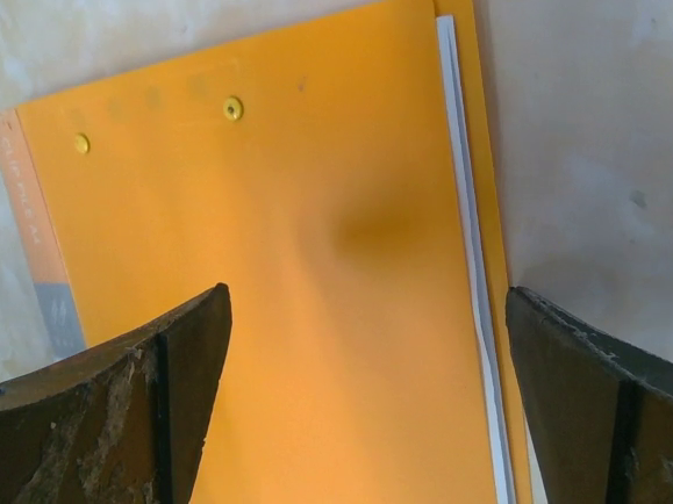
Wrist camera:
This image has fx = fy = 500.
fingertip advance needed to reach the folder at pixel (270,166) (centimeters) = 5.4
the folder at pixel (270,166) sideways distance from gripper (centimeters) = left 3.6
